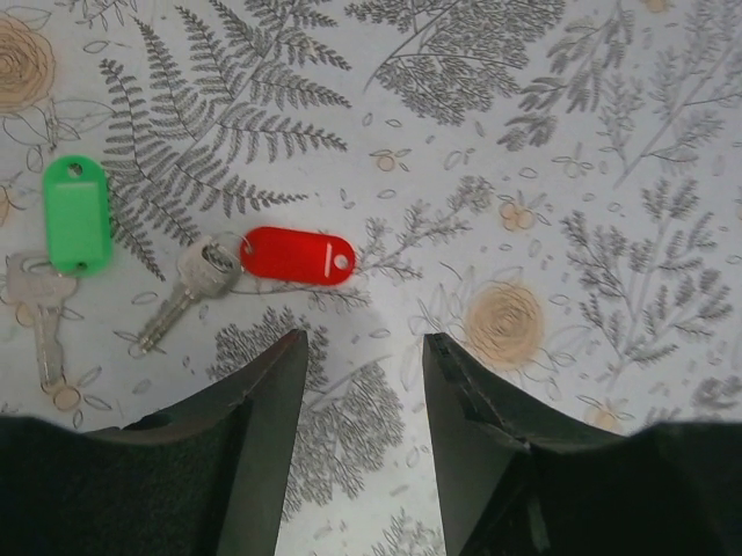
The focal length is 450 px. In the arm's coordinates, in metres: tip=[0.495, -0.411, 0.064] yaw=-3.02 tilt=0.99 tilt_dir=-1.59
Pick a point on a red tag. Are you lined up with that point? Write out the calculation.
Red tag: at (276, 254)
Going straight down, the gripper lands at: (341, 337)
Error right in the picture ≈ -0.028 m
Error up in the picture ≈ 0.036 m
Picture right, in the arm's axes = (cos(yaw), sin(yaw)) = (cos(-3.02), sin(-3.02)) = (-0.993, -0.121)
Picture up, in the arm's axes = (-sin(yaw), cos(yaw)) = (0.121, -0.993)
Move = error right × picture right + error up × picture up = -0.028 × (-0.993, -0.121) + 0.036 × (0.121, -0.993) = (0.032, -0.032) m
New position = tip + move = (0.495, -0.411) + (0.032, -0.032) = (0.527, -0.443) m
Distance to move = √(0.032² + (-0.032)²) = 0.045 m
Lined up (within 0.02 m)? 0.045 ≥ 0.02, so no
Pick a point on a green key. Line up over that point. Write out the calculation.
Green key: at (75, 188)
Going straight down, the gripper lands at: (341, 337)
Error right in the picture ≈ -0.107 m
Error up in the picture ≈ 0.059 m
Picture right, in the arm's axes = (cos(yaw), sin(yaw)) = (cos(-3.02), sin(-3.02)) = (-0.993, -0.121)
Picture up, in the arm's axes = (-sin(yaw), cos(yaw)) = (0.121, -0.993)
Move = error right × picture right + error up × picture up = -0.107 × (-0.993, -0.121) + 0.059 × (0.121, -0.993) = (0.113, -0.046) m
New position = tip + move = (0.495, -0.411) + (0.113, -0.046) = (0.608, -0.457) m
Distance to move = √(0.113² + (-0.046)²) = 0.122 m
Lined up to begin with (within 0.02 m)? 0.122 ≥ 0.02, so no
